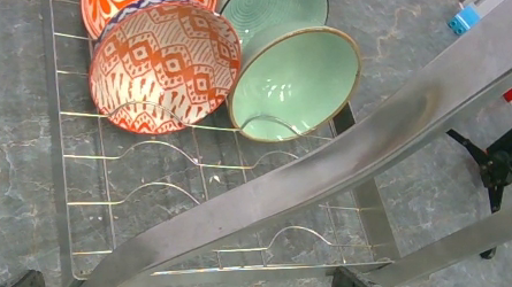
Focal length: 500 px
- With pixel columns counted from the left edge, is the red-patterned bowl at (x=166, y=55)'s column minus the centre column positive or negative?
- Negative
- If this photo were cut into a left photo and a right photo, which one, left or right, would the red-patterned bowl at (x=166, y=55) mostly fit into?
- Left
